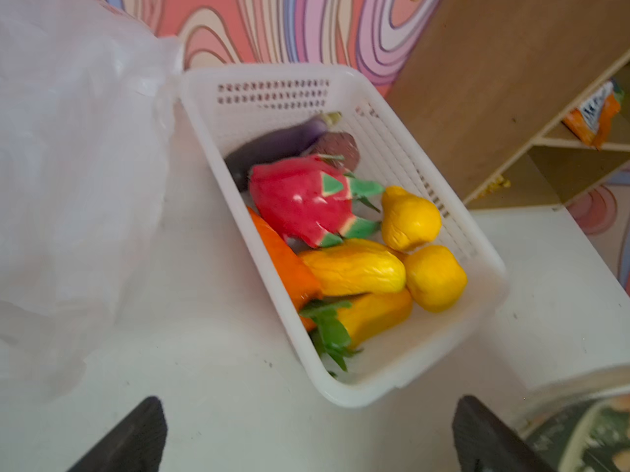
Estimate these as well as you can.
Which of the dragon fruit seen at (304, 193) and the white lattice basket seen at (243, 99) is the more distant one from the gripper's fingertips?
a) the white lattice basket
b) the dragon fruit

a

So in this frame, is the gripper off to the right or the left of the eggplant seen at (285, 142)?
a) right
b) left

a

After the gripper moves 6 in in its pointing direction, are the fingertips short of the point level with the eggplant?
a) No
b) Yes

b

